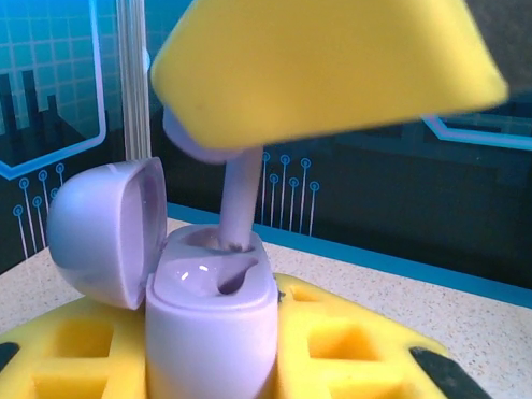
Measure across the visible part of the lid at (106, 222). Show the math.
Physical span: about 2.1 cm
Opposite edges: (106, 165), (106, 303)
Apparent span = 303 - 165 = 138 px
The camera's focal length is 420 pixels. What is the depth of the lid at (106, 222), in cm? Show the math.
Depth = focal length * physical span / apparent span = 420 * 2.1 / 138 = 6.4 cm
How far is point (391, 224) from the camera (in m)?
0.672
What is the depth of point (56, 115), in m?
0.690
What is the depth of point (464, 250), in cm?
62.8
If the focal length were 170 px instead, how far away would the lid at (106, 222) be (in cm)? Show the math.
Depth = focal length * physical span / apparent span = 170 * 2.1 / 138 = 2.6 cm
